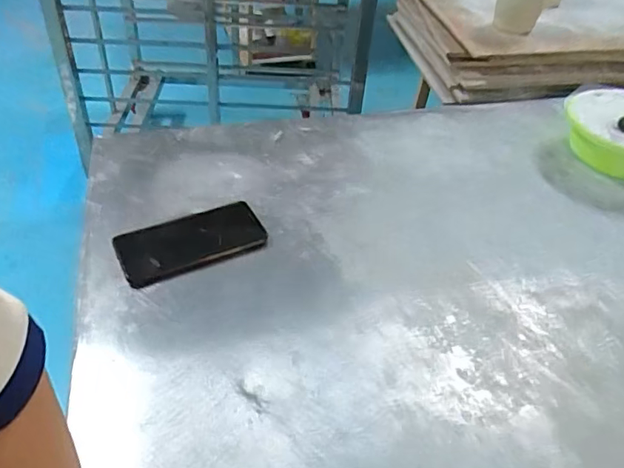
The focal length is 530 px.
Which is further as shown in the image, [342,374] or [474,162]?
[474,162]

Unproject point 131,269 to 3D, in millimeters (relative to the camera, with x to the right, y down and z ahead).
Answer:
(-190, 38, 552)

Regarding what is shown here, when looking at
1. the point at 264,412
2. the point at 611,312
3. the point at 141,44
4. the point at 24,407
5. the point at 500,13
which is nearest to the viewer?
the point at 24,407

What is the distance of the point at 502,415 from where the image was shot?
46.7 centimetres

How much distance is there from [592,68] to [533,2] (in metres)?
0.16

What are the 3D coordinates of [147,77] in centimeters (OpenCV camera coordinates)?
(-69.5, -66.1, 222.6)

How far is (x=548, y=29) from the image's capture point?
94.6 cm

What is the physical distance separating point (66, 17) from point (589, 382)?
1560 mm

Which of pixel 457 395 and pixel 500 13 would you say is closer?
pixel 457 395

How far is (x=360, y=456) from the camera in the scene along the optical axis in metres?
0.43

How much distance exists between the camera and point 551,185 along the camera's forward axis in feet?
2.33

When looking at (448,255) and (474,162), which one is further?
(474,162)

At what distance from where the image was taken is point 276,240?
0.61 meters

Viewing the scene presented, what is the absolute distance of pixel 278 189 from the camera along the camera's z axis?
0.68 metres

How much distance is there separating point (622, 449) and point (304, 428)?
0.877 ft

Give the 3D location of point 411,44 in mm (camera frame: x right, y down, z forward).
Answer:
(231, -439, 1245)

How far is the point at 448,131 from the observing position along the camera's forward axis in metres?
0.82

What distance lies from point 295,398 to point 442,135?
50.2 cm

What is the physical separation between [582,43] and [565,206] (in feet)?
1.27

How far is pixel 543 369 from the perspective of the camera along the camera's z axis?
0.51 meters

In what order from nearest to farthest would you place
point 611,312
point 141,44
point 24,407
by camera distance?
point 24,407, point 611,312, point 141,44

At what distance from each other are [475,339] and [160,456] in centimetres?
30.9

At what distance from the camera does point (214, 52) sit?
206.8 centimetres
